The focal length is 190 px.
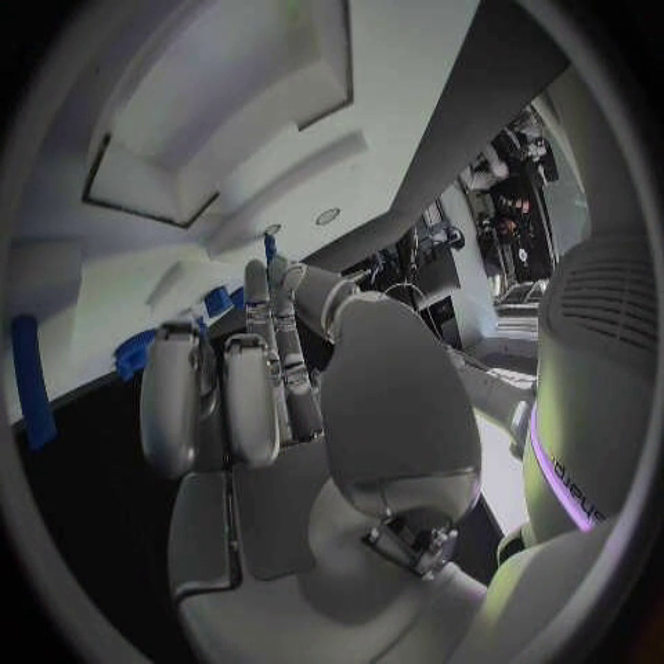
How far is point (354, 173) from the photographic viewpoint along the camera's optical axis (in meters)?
0.106

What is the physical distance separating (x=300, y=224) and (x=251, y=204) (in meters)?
0.055

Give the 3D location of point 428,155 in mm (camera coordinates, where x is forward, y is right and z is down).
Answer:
(121, 89, -124)

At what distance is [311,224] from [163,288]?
0.406 feet

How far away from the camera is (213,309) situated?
0.152 meters

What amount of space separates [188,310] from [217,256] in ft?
0.308

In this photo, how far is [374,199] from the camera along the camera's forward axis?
0.168 m

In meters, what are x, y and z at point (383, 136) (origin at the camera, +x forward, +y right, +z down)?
(0.082, 0.033, -0.091)

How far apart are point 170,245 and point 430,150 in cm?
19.5

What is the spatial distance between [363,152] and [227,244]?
0.093 metres

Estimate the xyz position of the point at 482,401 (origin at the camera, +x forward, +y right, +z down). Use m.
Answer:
(0.341, 0.370, 0.135)

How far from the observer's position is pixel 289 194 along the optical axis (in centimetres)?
9.0

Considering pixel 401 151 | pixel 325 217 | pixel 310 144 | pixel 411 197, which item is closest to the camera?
pixel 310 144

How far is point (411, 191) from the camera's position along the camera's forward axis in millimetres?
194

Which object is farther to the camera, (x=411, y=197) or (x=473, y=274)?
(x=473, y=274)

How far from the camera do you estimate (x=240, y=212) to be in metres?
0.088

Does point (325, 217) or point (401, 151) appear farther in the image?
point (325, 217)

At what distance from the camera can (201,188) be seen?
43 millimetres

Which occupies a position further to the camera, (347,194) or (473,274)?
(473,274)

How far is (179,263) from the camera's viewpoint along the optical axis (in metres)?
0.092

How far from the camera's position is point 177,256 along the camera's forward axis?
86 mm

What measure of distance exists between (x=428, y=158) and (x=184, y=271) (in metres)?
0.213

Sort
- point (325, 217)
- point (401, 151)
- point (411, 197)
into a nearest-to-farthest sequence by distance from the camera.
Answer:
point (401, 151), point (325, 217), point (411, 197)
